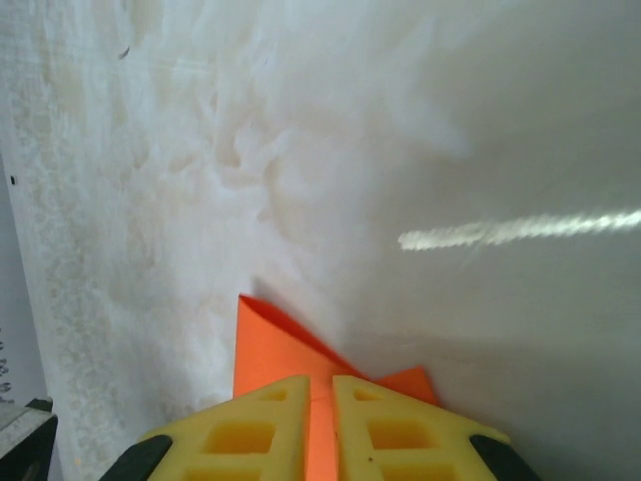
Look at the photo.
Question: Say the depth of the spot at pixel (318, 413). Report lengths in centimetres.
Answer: Approx. 10.3 cm.

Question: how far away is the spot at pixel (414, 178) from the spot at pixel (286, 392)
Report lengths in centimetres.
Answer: Approx. 5.0 cm.

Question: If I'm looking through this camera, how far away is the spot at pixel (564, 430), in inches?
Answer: Approx. 2.5 in.

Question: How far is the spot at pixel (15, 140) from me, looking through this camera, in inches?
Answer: Approx. 16.3 in.

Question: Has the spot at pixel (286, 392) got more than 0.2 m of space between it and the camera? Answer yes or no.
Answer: No.

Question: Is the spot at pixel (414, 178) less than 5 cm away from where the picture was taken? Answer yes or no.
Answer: No.

